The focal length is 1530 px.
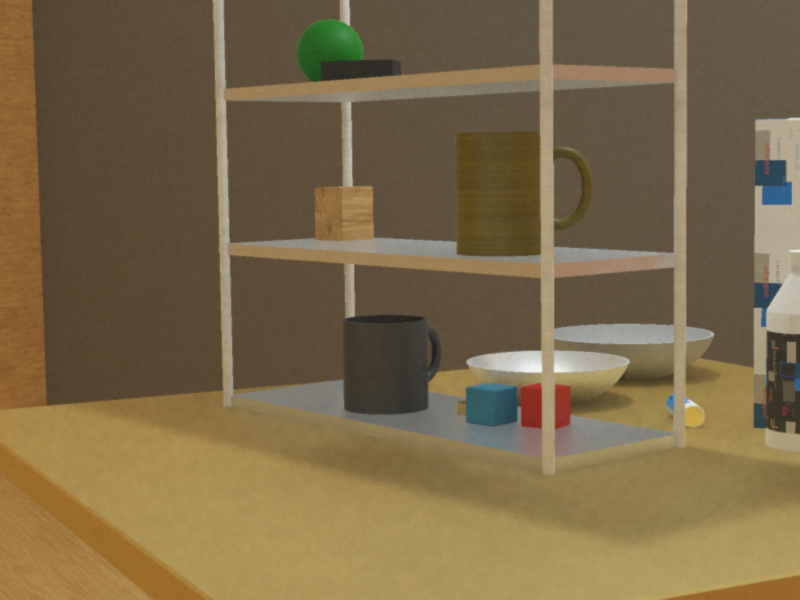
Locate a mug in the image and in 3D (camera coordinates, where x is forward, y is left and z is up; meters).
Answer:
(506, 193), at (1.282, -0.089, 0.089)

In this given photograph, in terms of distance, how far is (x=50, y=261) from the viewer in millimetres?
5673

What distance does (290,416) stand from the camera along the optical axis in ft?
4.84

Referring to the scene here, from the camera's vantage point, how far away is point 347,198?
1.55m

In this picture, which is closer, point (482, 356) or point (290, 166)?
point (482, 356)

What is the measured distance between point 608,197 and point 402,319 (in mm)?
3212

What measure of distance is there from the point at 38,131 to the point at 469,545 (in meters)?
4.92

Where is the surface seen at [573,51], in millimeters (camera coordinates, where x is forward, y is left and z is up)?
(4633, -527, 754)

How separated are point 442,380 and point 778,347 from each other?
509 millimetres

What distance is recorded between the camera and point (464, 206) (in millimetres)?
1302

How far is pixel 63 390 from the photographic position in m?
5.70

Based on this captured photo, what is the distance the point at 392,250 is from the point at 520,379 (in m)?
0.20

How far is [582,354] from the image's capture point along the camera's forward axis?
1.62m

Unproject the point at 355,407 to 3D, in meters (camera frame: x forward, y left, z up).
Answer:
(1.436, 0.042, -0.101)

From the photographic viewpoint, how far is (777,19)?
14.229 feet

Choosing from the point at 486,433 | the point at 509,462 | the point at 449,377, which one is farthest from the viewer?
the point at 449,377

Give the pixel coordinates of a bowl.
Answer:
[564,361]

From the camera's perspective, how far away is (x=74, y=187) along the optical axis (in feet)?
18.33

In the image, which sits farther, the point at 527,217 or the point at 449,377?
the point at 449,377
